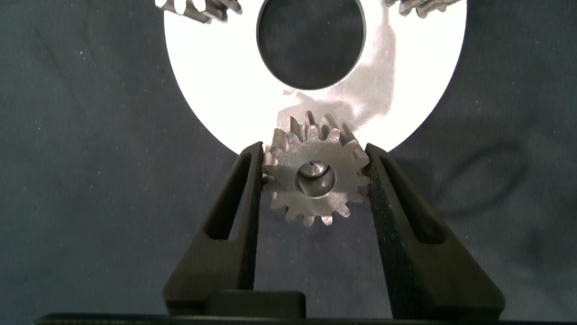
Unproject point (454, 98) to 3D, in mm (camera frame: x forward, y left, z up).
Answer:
(145, -83, 32)

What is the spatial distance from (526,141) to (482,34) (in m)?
0.06

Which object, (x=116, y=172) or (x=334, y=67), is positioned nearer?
(x=334, y=67)

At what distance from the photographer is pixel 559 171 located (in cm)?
15.5

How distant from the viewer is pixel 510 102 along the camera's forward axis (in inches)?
5.70

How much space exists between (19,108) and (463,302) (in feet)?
0.70

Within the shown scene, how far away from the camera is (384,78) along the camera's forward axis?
13.9cm

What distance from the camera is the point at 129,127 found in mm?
156

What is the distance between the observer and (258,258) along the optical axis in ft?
0.59

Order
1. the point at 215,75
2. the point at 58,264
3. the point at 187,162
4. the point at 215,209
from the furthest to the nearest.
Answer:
the point at 58,264, the point at 187,162, the point at 215,75, the point at 215,209

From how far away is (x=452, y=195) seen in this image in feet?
0.53

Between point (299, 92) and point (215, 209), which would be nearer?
point (215, 209)

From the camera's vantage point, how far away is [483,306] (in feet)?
0.20

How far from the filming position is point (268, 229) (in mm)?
173

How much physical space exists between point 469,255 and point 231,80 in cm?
11.8

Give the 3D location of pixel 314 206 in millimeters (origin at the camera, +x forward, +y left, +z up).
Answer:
(113, -10, -17)

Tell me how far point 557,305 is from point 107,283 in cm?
28.7

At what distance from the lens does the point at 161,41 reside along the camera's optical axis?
14.2 centimetres

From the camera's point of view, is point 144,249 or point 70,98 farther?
point 144,249

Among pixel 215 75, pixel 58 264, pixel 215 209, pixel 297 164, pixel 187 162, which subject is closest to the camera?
pixel 215 209

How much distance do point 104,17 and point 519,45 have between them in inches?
7.80

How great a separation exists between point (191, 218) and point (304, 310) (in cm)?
12.7

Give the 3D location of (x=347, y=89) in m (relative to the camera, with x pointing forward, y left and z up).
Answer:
(0.142, -0.029, 0.035)
